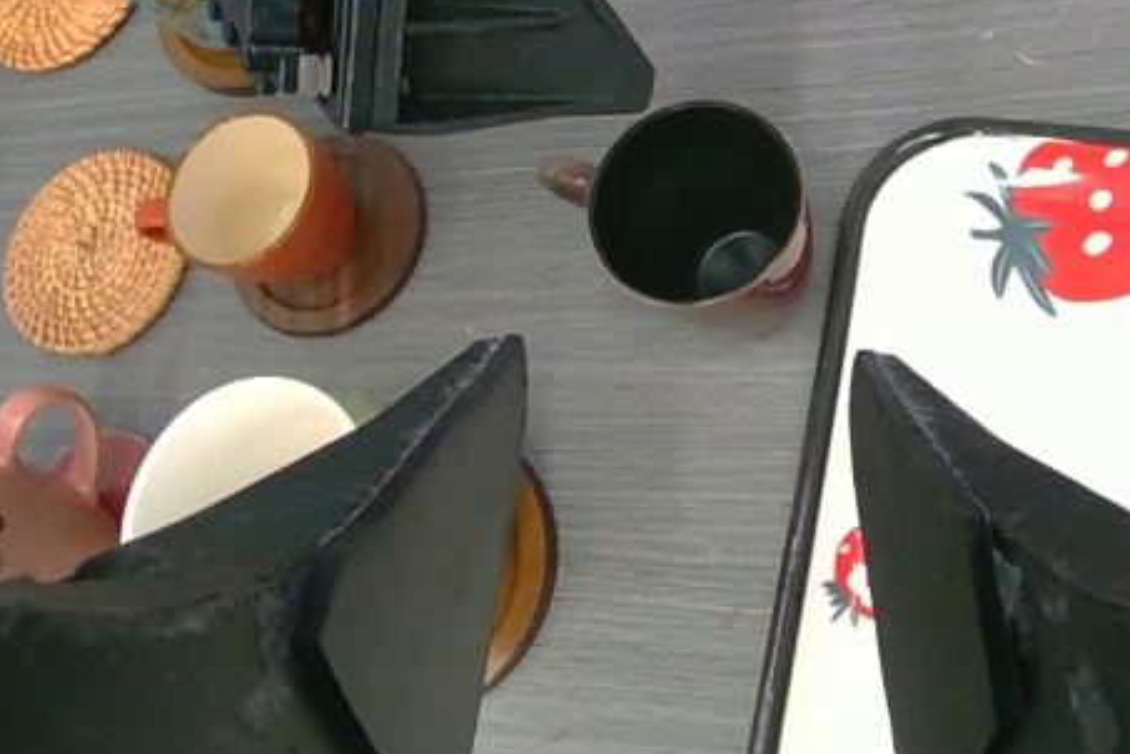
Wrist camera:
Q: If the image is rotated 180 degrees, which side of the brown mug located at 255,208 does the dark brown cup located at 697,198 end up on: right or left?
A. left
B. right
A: A
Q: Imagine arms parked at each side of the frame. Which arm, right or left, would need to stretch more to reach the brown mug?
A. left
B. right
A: B
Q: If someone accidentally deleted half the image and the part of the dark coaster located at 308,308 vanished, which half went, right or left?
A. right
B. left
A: B
